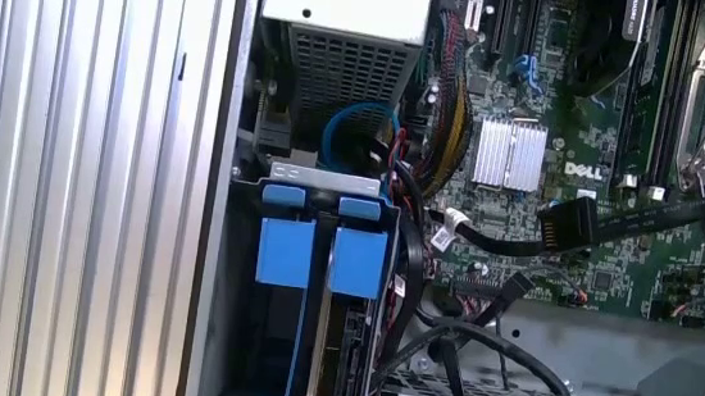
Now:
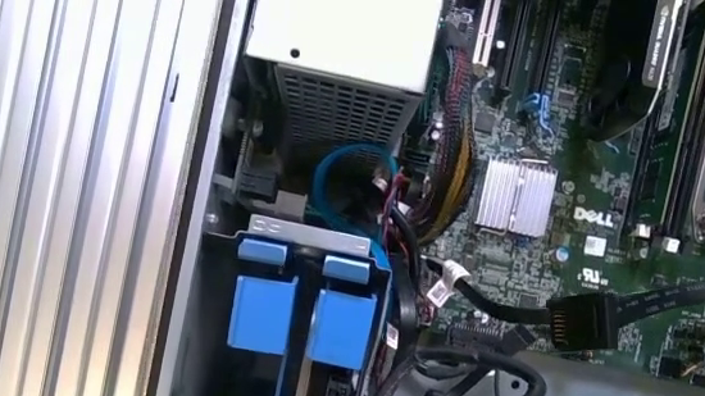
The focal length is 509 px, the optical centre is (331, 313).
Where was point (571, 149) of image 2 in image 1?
[559, 107]
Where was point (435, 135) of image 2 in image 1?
[431, 98]
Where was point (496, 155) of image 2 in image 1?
[490, 116]
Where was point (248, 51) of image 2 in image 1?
[264, 13]
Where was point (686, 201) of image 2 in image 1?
[670, 153]
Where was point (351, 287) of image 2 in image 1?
[364, 224]
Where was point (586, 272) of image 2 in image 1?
hidden
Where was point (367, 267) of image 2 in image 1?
[377, 205]
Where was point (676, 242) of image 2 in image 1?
[661, 191]
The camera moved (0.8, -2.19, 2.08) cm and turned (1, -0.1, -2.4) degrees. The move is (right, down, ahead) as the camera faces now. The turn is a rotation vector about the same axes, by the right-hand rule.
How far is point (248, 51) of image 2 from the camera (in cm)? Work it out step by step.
Match in image 1: (264, 13)
Lens distortion: small
Corrected for the turn = (264, 13) rotated by (-1, 0.1, 2.4) degrees = (278, 22)
Disparity in x = 278 - 248 = 30 px
Pixels from centre = 278 - 331 = -53 px
Depth = (focal length * move right - pixels from centre * move ahead) / disparity = (509 * 0.8 - (-53) * 2.08) / 30 = (407.2 - (-110.24)) / 30 = 517.44 / 30 = 17.2 cm
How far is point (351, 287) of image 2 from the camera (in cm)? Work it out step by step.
Match in image 1: (364, 224)
Lens distortion: small
Corrected for the turn = (364, 224) rotated by (-1, 0.1, 2.4) degrees = (368, 235)
Disparity in y = 235 - 287 = -52 px
Pixels from centre = 235 - 313 = -78 px
Depth = (focal length * move down - pixels from centre * move ahead) / disparity = (509 * (-2.19) - (-78) * 2.08) / (-52) = (-1114.71 - (-162.24)) / (-52) = -952.47 / (-52) = 18.3 cm
